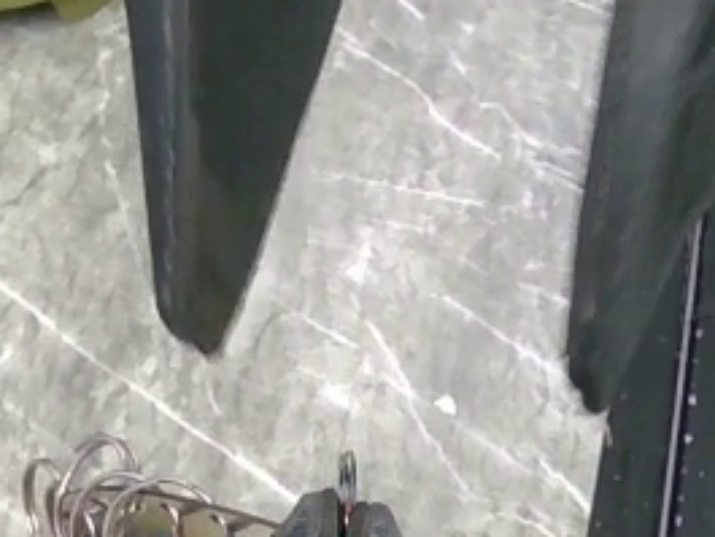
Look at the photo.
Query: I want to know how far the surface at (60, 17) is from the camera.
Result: 0.583 meters.
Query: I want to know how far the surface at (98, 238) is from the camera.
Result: 0.510 meters.
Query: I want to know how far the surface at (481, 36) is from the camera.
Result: 0.610 meters.
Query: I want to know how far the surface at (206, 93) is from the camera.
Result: 0.141 meters.
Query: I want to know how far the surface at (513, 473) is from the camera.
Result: 0.457 meters.
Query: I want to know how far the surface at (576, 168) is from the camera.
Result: 0.561 meters.
